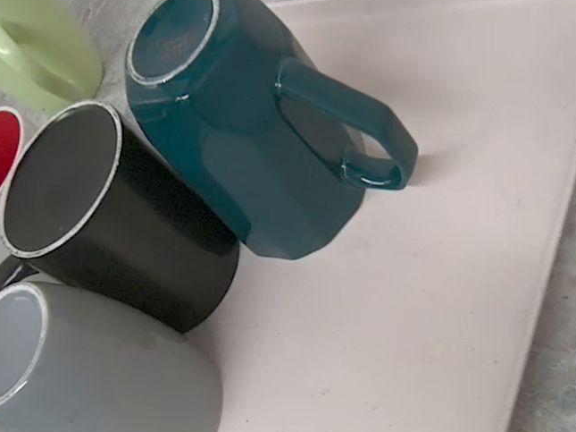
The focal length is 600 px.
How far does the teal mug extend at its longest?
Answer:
Roughly 131 millimetres.
